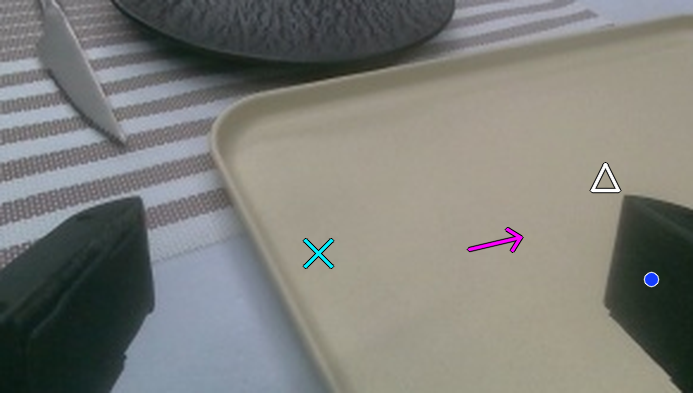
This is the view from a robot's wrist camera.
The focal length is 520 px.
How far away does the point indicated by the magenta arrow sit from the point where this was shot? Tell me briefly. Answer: About 0.214 meters from the camera.
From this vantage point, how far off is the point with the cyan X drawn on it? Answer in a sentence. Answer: I'd say 0.192 meters.
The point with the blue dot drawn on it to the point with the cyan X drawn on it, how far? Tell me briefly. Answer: Straight line: 0.122 meters.
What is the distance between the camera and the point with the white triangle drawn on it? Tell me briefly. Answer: Somewhere near 0.248 meters.
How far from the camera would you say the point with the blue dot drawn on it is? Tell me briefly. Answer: Approximately 0.086 meters.
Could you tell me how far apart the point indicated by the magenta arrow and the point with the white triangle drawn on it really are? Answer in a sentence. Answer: It's about 0.067 meters.
